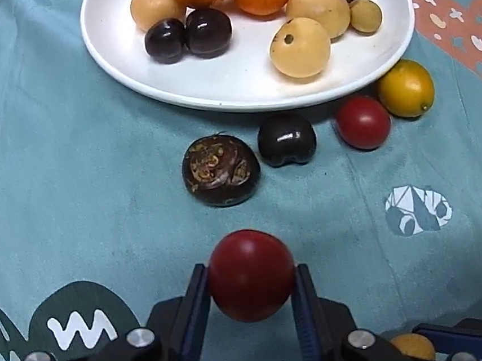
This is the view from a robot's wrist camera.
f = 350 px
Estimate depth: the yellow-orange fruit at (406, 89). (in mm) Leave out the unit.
191

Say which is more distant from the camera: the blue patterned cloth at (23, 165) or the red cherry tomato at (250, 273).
blue patterned cloth

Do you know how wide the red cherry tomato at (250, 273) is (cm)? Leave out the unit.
2.9

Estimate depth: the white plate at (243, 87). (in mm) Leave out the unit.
214

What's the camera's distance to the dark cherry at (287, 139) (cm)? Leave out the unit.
18.6

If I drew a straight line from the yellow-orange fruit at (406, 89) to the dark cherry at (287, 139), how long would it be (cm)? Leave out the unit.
8.3

